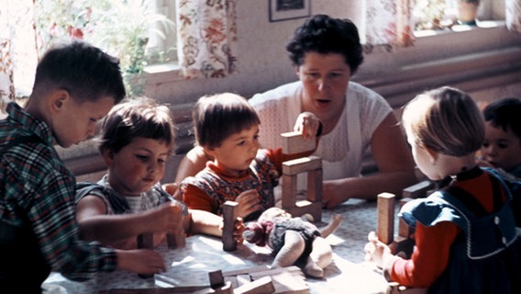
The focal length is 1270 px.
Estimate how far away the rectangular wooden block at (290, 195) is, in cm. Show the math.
Endpoints: (289, 175), (289, 211)
Actual size ~ 7.2 cm
Size in the image = 211 - 175 = 36 px
Depth = focal length * actual size / size in the image = 1270 * 7.2 / 36 = 254.0 cm
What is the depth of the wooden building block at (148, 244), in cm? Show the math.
Endpoints: (145, 232), (145, 278)
Actual size ~ 8.4 cm
Size in the image = 278 - 232 = 46 px
Depth = focal length * actual size / size in the image = 1270 * 8.4 / 46 = 231.9 cm
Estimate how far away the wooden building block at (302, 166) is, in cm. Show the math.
Endpoints: (282, 170), (321, 161)
Actual size ~ 8.2 cm
Size in the image = sqrt((321 - 282)**2 + (170 - 161)**2) = 40 px
Depth = focal length * actual size / size in the image = 1270 * 8.2 / 40 = 260.4 cm
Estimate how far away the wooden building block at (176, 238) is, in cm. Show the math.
Endpoints: (166, 239), (185, 239)
Actual size ~ 3.7 cm
Size in the image = 185 - 166 = 19 px
Depth = focal length * actual size / size in the image = 1270 * 3.7 / 19 = 247.3 cm
